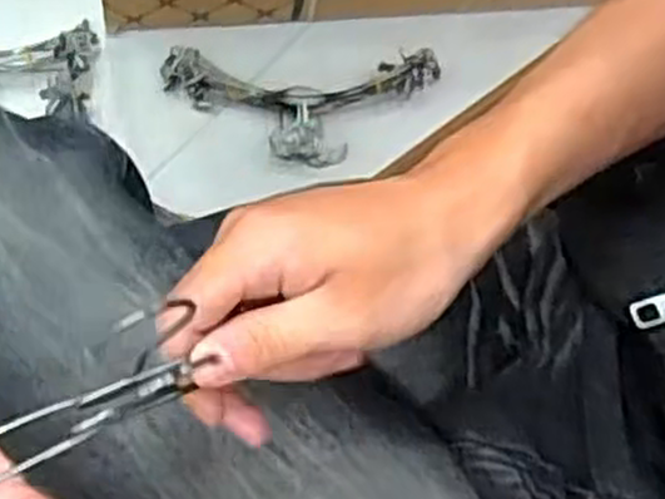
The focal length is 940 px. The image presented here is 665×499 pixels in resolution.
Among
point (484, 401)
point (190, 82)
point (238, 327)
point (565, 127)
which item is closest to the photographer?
point (238, 327)

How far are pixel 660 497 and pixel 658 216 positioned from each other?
0.128 meters

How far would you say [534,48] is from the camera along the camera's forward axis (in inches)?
44.52

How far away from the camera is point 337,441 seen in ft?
1.406

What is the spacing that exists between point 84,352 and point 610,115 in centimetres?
24.1

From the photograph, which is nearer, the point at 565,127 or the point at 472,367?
the point at 565,127

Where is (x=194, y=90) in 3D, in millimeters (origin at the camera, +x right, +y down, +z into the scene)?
(-153, -177, 1038)

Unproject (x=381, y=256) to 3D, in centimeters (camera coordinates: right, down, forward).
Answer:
(1.7, 0.2, 35.6)

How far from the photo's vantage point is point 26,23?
1109mm

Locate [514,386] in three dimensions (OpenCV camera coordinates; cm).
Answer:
(8.6, 6.6, 48.7)

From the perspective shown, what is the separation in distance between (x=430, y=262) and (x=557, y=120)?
82mm

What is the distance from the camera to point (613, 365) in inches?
18.31

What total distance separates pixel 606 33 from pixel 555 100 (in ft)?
0.132

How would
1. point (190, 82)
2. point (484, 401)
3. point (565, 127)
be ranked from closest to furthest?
point (565, 127)
point (484, 401)
point (190, 82)

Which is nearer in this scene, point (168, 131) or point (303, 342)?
point (303, 342)

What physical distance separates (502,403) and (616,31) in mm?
182

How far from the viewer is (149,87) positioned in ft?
3.438

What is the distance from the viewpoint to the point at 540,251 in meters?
0.503

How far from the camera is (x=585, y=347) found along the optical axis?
48.0 cm

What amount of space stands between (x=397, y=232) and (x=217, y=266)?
69 mm

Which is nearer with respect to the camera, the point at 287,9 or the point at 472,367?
the point at 472,367

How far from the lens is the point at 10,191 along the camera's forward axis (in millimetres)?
430

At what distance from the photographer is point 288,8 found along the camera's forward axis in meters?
1.054
